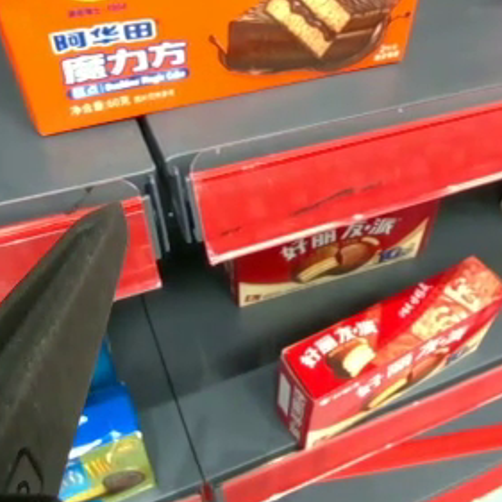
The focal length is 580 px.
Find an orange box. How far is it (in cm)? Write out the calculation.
Position in the image: (163, 16)
Endpoints: (0, 28), (409, 28)
Span in pixels = 409 − 0 = 409 px
Physical span ≈ 17.5 cm
Distance from the camera = focal length × physical span ÷ span in pixels = 580 × 17.5 ÷ 409 = 24.8 cm
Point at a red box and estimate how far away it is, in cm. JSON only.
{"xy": [349, 368], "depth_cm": 52.8}
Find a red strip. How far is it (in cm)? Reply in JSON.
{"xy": [452, 440], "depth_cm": 92.9}
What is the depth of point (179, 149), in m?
0.241
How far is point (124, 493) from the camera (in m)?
0.537
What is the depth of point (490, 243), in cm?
78.4
